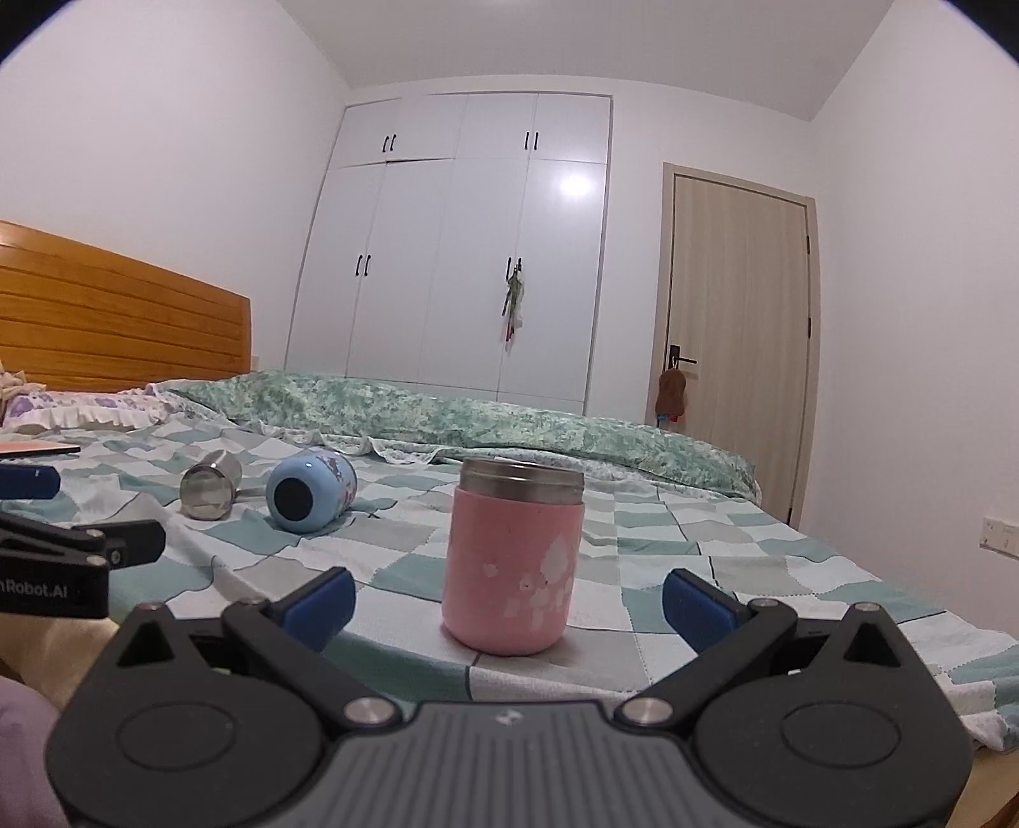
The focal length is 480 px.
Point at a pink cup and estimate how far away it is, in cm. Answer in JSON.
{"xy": [518, 516], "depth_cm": 26.6}
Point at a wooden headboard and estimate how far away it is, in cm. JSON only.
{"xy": [164, 328], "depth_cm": 148.3}
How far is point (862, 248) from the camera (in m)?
1.674
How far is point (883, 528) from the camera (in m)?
1.483
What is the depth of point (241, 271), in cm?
200.4
